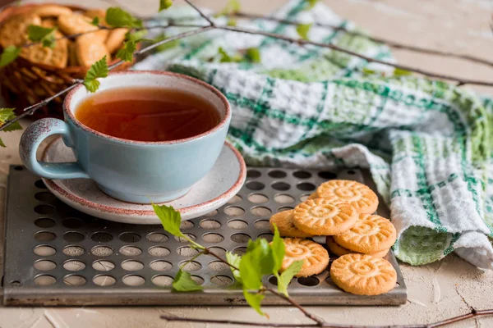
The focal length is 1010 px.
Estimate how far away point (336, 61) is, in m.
0.880
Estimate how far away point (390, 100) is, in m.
0.780
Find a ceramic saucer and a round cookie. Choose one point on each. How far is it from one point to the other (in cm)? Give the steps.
Ceramic saucer: pixel (145, 213), depth ≈ 63.0 cm
Round cookie: pixel (363, 275), depth ≈ 60.8 cm
Gap across the image ≈ 13.9 cm
Depth gap = 63.0 − 60.8 = 2.2 cm
Distance = √(gap across the image² + depth gap²) = √(13.9² + 2.2²) = 14.1 cm
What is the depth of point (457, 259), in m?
0.670
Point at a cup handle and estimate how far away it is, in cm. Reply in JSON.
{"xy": [34, 144], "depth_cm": 62.8}
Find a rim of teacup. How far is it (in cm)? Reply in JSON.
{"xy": [149, 143], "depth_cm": 61.6}
